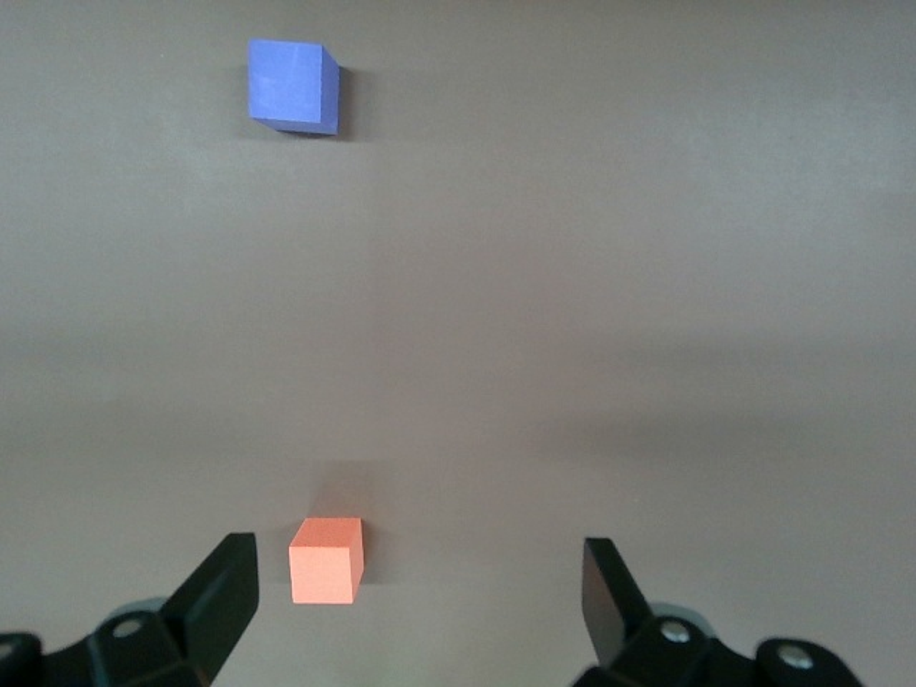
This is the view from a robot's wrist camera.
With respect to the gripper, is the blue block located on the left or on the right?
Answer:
left
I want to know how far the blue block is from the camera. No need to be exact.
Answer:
446 millimetres
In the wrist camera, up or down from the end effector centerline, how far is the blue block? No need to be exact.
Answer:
up 243 millimetres
